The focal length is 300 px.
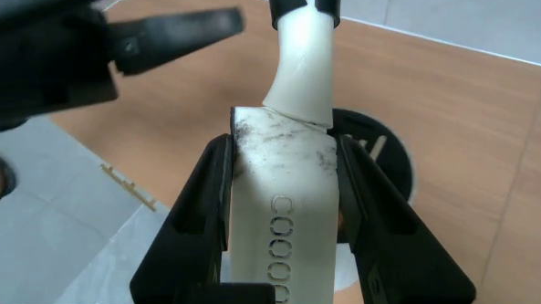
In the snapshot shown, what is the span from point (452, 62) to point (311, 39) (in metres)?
0.604

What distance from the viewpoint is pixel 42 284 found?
1.120 meters

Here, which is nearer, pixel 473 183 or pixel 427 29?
pixel 473 183

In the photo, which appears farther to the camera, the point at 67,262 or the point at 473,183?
the point at 67,262

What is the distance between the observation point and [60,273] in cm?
116.8

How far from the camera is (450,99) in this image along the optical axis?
553 mm

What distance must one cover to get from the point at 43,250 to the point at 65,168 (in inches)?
13.23

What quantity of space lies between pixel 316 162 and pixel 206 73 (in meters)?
0.624

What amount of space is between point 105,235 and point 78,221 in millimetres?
171

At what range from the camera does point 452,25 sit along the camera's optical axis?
0.611 m

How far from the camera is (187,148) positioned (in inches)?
22.65

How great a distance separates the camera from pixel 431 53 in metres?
0.630

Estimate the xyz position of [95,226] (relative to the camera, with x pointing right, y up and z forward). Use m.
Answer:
(-0.735, -0.314, 1.213)

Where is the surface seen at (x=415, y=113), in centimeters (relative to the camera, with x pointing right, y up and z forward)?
(26.3, 7.0, 54.5)

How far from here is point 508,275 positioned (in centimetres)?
38.3

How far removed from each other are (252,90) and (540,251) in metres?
0.531

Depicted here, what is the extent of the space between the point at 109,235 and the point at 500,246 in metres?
1.388

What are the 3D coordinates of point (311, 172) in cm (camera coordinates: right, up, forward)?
(1.8, -0.9, 13.0)

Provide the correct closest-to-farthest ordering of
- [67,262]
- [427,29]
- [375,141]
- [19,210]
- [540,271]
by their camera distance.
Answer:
[375,141] → [540,271] → [427,29] → [19,210] → [67,262]

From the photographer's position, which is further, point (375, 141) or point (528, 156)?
point (528, 156)

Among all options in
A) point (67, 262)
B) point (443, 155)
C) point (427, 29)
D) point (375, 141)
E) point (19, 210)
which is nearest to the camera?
point (375, 141)

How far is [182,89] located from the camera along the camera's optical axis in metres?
0.680

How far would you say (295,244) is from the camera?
0.124 meters
